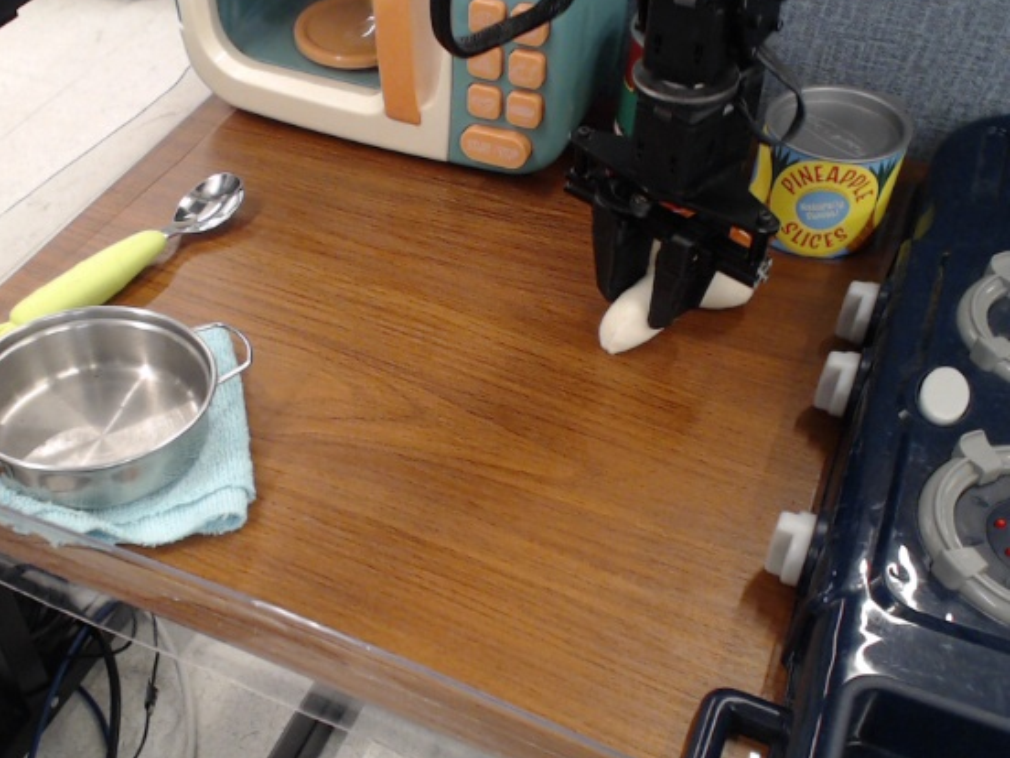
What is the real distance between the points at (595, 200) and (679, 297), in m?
0.054
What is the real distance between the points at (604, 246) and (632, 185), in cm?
2.8
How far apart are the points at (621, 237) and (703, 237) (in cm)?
4.3
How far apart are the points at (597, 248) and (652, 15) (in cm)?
11.0
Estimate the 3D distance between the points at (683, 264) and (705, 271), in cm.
1.5
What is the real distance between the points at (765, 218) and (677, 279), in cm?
4.4
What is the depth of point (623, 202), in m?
0.472
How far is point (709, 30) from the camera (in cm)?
39.5
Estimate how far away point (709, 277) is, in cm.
47.8
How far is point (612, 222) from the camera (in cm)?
47.1
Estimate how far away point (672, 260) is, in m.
0.456
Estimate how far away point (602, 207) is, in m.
0.471
